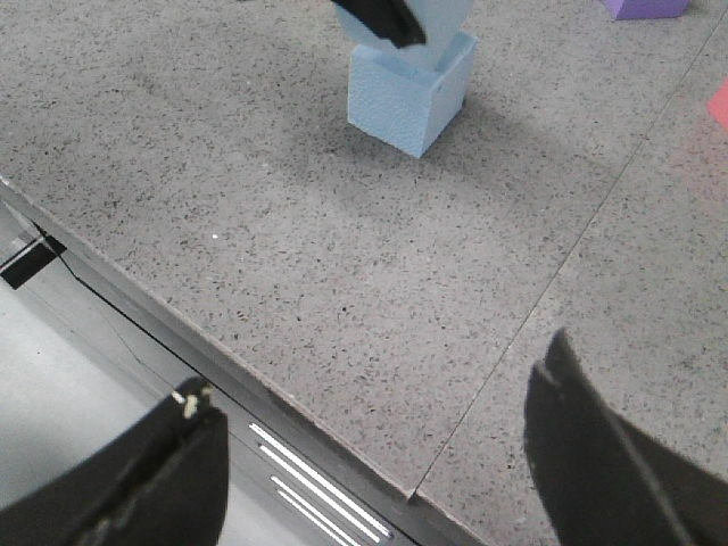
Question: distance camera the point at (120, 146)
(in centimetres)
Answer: 37.2 centimetres

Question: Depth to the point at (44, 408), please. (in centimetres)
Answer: 111.8 centimetres

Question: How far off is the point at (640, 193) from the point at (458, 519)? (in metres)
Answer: 0.244 metres

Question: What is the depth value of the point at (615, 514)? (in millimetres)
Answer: 78 millimetres

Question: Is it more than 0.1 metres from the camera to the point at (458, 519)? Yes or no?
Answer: Yes

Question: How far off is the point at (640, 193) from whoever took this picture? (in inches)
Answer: 14.8 inches

